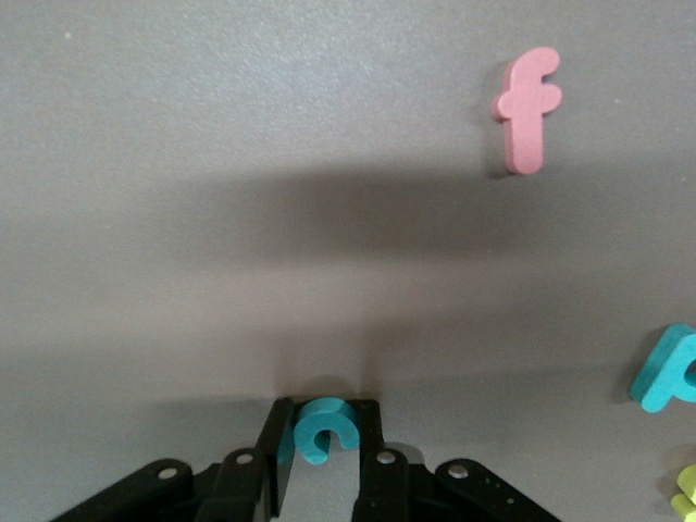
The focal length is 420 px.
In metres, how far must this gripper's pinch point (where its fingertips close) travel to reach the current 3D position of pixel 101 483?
0.094

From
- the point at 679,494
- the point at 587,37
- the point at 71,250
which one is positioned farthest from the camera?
the point at 679,494

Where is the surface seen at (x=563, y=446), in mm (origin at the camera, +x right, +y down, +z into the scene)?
(79, 67, 156)

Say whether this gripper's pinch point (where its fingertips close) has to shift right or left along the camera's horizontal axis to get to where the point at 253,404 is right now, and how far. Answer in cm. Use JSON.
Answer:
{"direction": "left", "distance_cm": 2.6}

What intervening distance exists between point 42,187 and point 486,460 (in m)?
0.182

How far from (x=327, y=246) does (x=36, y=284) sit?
0.334 feet

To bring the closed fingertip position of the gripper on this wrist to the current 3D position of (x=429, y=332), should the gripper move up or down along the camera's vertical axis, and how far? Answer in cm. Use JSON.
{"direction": "up", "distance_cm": 4.0}

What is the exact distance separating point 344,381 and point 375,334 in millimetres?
22

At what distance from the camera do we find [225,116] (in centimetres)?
12.5

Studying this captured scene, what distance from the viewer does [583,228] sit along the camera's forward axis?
0.432 ft

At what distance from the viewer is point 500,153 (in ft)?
0.413

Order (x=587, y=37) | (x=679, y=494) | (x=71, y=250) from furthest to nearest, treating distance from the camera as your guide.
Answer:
(x=679, y=494), (x=71, y=250), (x=587, y=37)

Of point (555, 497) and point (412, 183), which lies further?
point (555, 497)

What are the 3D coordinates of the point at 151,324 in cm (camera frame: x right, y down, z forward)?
(-7.0, 2.1, 14.7)

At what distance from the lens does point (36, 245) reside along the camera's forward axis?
0.139 meters

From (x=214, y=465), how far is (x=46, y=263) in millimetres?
89

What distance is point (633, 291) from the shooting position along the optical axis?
137 mm

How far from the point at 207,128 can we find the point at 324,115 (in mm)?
36

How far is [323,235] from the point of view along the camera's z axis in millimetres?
135

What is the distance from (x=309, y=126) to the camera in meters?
0.126

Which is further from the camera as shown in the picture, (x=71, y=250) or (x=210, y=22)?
(x=71, y=250)

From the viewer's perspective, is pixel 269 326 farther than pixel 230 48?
Yes

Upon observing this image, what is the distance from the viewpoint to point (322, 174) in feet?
0.425

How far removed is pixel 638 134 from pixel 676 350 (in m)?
0.071

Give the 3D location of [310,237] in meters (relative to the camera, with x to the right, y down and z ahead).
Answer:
(-0.013, -0.009, 0.136)

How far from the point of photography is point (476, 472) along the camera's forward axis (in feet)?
0.355

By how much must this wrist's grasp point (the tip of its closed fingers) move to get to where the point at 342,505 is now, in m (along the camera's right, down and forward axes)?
(0.007, 0.033, 0.003)
